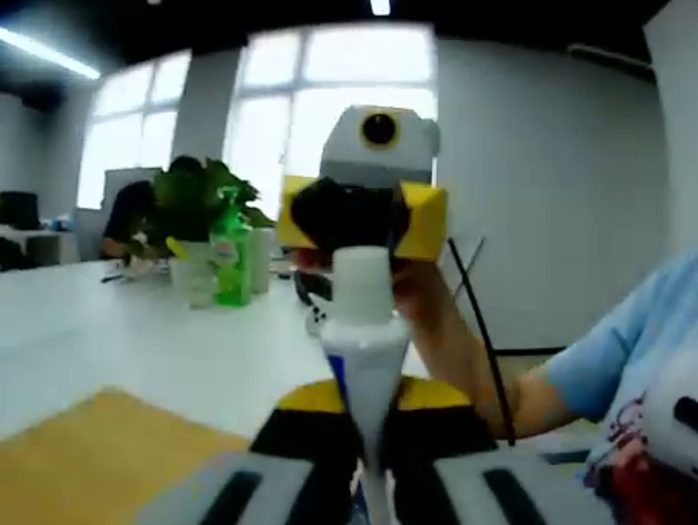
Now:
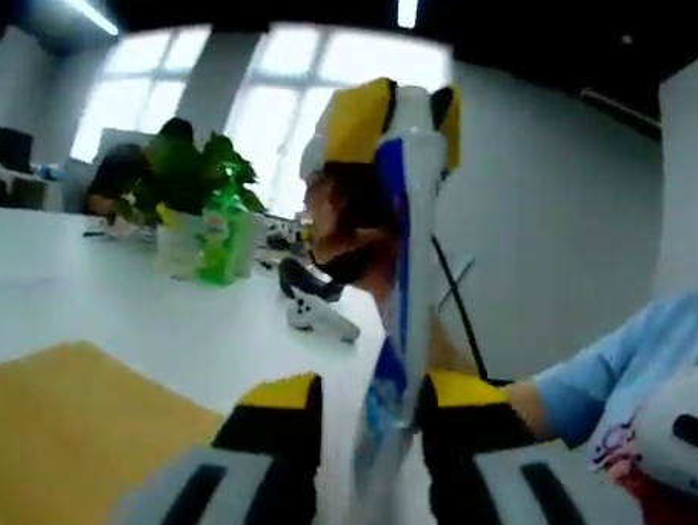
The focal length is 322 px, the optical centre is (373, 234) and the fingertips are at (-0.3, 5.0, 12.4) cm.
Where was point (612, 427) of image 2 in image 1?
[626, 403]
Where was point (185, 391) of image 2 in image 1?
[210, 420]
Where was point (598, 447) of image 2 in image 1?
[613, 424]
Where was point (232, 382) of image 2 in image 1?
[258, 401]
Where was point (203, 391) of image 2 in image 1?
[230, 416]
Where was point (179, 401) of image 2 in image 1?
[206, 430]
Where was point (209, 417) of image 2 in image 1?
[237, 440]
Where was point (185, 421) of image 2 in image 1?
[211, 446]
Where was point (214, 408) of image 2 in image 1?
[240, 432]
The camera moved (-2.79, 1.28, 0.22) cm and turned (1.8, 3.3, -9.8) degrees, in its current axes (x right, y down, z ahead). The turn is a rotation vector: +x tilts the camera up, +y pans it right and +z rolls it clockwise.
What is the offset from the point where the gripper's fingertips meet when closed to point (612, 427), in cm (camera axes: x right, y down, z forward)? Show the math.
Same point in image 1: (626, 403)
Lens distortion: too large to triangulate
Estimated depth ~ 16.4 cm
Right of the camera ~ 18.8 cm
Down from the camera ~ 15.1 cm
Offset = (right, down, depth) - fingertips = (18.8, 15.1, 16.4) - (-0.3, 5.0, 12.4) = (19.1, 10.1, 4.0) cm
Between the fingers? no
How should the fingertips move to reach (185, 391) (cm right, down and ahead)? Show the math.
Same point in image 1: (210, 420)
Lens distortion: too large to triangulate
Estimated depth ~ 23.1 cm
Right of the camera ~ -17.2 cm
Down from the camera ~ 14.4 cm
Offset = (right, down, depth) - fingertips = (-17.2, 14.4, 23.1) - (-0.3, 5.0, 12.4) = (-16.9, 9.4, 10.7) cm
Between the fingers? no
